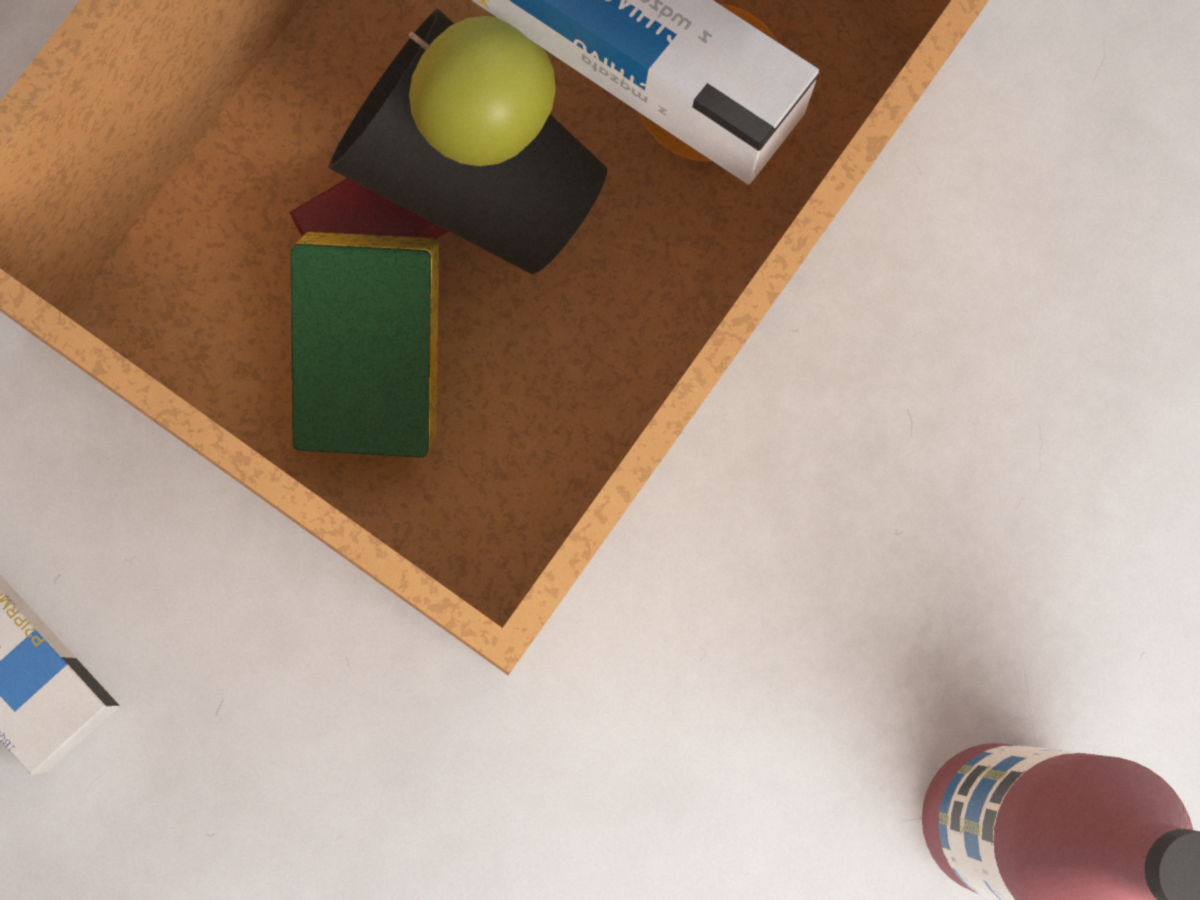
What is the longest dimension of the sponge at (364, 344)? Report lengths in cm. 10.6 centimetres
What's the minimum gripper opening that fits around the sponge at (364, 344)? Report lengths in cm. 7.0 centimetres
